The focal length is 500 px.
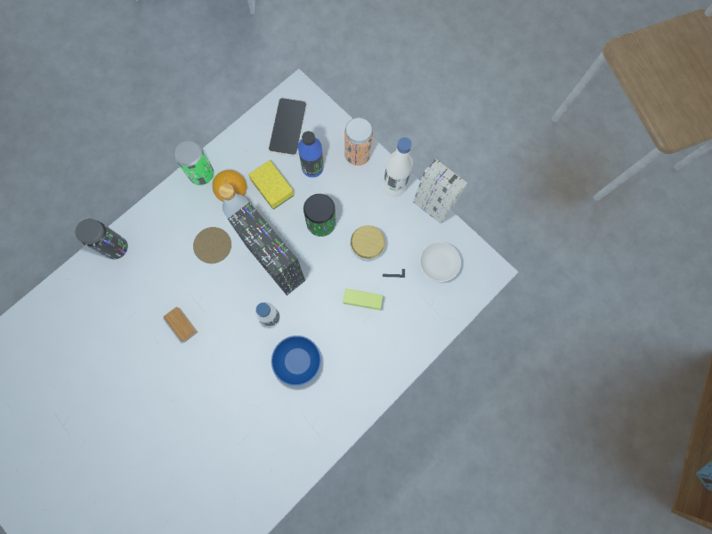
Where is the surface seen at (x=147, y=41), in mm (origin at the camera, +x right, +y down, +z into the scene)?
(-901, -974, 2164)

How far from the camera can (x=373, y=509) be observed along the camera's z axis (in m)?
1.746

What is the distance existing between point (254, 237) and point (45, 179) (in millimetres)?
1451

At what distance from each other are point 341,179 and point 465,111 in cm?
105.8

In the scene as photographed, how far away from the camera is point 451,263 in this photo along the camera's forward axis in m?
1.241

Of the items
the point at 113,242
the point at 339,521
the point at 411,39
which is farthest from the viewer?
the point at 411,39

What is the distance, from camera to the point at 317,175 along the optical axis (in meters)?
1.287

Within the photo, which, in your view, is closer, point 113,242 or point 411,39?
point 113,242

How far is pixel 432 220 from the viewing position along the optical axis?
1272mm

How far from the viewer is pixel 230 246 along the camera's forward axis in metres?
1.240

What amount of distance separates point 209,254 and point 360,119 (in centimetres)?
49.2

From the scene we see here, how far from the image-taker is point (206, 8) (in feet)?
7.251

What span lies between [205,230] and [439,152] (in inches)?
45.65

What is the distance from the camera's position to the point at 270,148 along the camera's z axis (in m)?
1.300

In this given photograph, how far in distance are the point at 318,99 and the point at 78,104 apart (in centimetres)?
130.6

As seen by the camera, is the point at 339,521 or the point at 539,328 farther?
the point at 539,328

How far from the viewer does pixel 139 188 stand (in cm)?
200.5

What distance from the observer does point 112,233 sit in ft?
3.780

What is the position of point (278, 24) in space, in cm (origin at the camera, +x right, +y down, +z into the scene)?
(-34.2, -106.4, 219.9)

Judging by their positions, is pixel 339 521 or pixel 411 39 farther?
pixel 411 39

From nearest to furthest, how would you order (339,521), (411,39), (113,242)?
(113,242)
(339,521)
(411,39)

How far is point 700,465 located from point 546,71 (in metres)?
1.652

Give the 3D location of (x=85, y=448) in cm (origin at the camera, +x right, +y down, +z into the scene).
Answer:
(-60.6, 40.7, 112.6)
